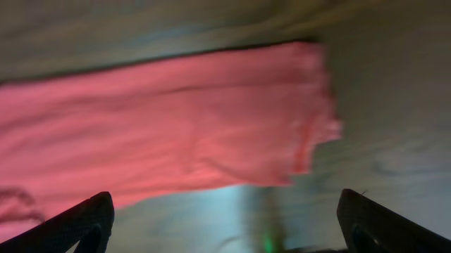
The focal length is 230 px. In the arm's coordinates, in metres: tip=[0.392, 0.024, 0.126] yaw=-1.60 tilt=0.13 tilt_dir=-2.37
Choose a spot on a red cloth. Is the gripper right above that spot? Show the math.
Red cloth: pixel (208, 120)
Spot straight below the gripper: (210, 89)
Error right in the picture ≈ -0.003 m
Error up in the picture ≈ -0.033 m
Picture right, in the arm's axes = (cos(yaw), sin(yaw)) = (cos(-1.60), sin(-1.60)) = (-0.029, -1.000)
Picture up, in the arm's axes = (-sin(yaw), cos(yaw)) = (1.000, -0.029)
Move = error right · picture right + error up · picture up = -0.003 · (-0.029, -1.000) + (-0.033) · (1.000, -0.029) = (-0.033, 0.004) m
Target = tip + move = (0.392, 0.024) + (-0.033, 0.004) = (0.359, 0.028) m
Distance to move = √((-0.033)² + 0.004²) = 0.033 m
Lined up (within 0.02 m)? 0.033 ≥ 0.02, so no
